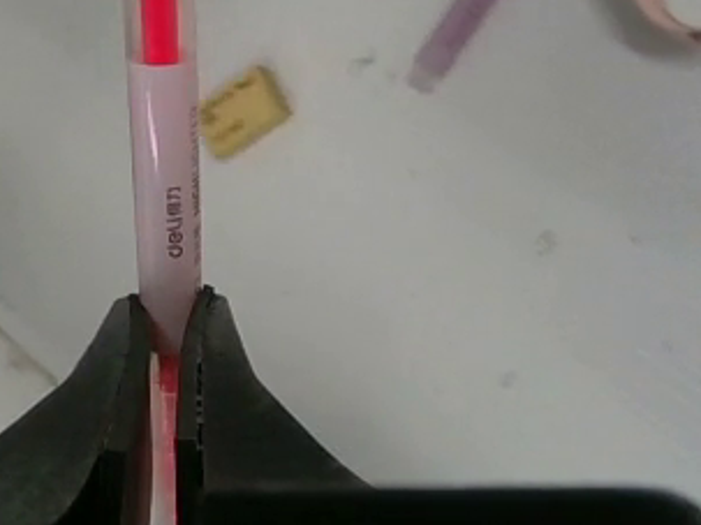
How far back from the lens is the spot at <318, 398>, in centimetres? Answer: 33.9 centimetres.
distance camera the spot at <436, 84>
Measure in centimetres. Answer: 31.9 centimetres.
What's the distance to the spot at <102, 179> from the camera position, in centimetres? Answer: 37.5 centimetres.
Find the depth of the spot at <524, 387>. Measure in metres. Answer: 0.310 metres.
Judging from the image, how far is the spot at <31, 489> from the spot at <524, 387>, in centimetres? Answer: 25.2 centimetres.
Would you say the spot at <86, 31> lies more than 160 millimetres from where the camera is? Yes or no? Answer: Yes.
